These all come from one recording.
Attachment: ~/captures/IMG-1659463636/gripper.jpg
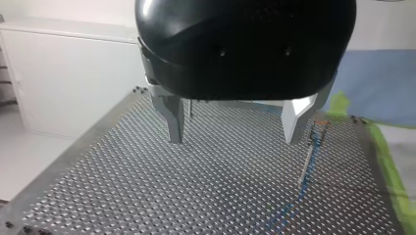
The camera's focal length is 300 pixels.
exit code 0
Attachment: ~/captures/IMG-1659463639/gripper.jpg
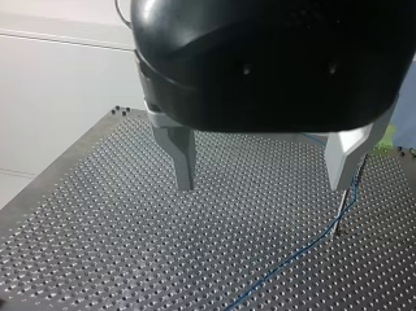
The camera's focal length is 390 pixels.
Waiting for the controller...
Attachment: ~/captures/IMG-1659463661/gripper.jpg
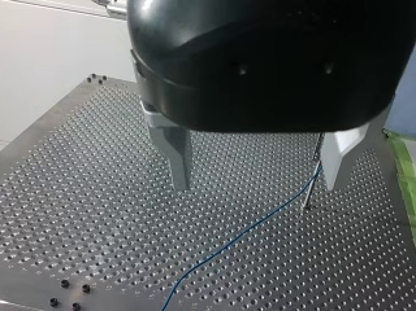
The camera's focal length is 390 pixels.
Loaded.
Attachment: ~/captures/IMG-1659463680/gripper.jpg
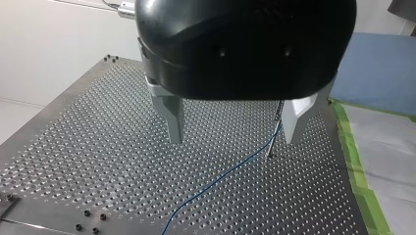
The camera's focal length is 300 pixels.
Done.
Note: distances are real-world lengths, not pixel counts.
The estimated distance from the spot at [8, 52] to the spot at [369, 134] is 185 centimeters.
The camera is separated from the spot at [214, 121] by 84 centimeters.
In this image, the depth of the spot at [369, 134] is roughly 91 centimeters.
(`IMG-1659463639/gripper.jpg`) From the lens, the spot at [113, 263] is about 62 centimeters away.
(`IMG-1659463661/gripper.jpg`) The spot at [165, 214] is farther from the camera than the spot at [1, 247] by 9 centimeters.
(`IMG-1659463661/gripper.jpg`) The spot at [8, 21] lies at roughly 158 centimeters from the camera.
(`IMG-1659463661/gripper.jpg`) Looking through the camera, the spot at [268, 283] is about 58 centimeters away.
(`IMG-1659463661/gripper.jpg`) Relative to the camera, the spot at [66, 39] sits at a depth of 158 centimeters.
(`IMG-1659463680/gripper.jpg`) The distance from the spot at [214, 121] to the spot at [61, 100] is 42 centimeters.
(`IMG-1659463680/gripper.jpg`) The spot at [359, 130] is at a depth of 91 centimeters.
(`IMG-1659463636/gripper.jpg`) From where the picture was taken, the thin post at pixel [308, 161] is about 68 centimeters away.
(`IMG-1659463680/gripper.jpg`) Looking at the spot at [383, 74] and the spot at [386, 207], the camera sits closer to the spot at [386, 207].
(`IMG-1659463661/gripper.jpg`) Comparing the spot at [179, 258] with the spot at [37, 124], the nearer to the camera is the spot at [179, 258].
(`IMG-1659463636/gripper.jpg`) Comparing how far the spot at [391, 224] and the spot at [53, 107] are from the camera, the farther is the spot at [53, 107].
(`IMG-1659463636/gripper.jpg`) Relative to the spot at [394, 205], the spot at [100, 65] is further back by 97 centimeters.
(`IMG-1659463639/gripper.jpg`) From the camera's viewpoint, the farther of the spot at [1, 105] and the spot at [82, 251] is the spot at [1, 105].
